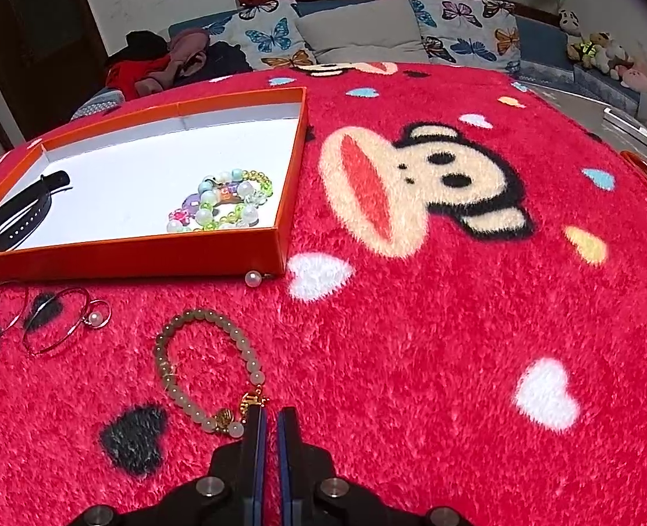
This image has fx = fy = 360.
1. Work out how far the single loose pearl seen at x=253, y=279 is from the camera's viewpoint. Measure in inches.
6.5 inches
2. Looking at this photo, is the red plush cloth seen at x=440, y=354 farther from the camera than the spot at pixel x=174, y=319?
no
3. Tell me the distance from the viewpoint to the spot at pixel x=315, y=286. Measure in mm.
166 millimetres
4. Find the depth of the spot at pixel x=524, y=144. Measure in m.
0.256 metres
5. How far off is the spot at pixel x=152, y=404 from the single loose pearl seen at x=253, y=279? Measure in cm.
7.4 centimetres
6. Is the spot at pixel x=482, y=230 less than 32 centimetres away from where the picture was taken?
yes
